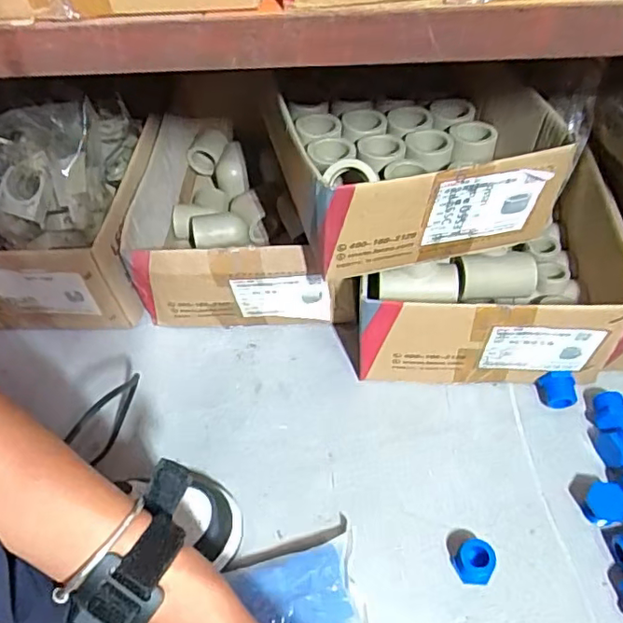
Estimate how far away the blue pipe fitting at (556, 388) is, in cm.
51.4
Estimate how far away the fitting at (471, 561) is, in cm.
42.9
